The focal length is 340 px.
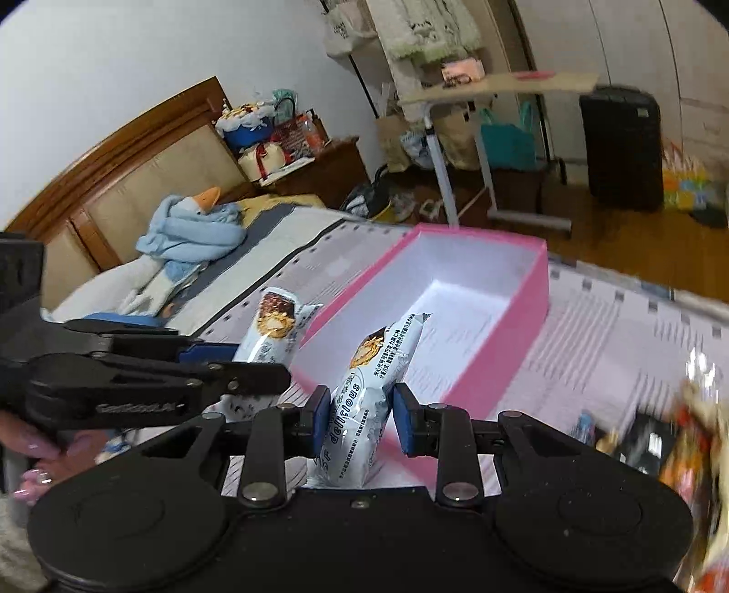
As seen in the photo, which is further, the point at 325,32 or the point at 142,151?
the point at 325,32

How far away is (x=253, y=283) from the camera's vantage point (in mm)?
804

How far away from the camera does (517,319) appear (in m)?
0.33

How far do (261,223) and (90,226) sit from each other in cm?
71.4

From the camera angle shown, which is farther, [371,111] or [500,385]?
[371,111]

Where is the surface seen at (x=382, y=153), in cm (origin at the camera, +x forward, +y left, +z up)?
(185.0, -12.9, 97.1)

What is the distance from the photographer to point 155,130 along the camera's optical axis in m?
1.06

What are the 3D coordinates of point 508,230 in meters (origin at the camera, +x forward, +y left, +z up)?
(1.291, -0.615, 0.366)

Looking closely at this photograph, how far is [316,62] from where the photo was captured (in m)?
1.42

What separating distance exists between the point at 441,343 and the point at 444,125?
131.1 cm

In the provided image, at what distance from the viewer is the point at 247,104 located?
117.3 centimetres

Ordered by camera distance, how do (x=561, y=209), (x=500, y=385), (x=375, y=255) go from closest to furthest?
(x=500, y=385) → (x=375, y=255) → (x=561, y=209)

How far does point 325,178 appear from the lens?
129.6 centimetres

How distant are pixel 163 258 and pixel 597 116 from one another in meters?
1.68

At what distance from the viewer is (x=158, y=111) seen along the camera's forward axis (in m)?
1.03

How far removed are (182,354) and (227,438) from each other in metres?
0.14

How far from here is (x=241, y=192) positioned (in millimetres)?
1273

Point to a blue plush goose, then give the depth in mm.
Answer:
[182,237], 940 mm
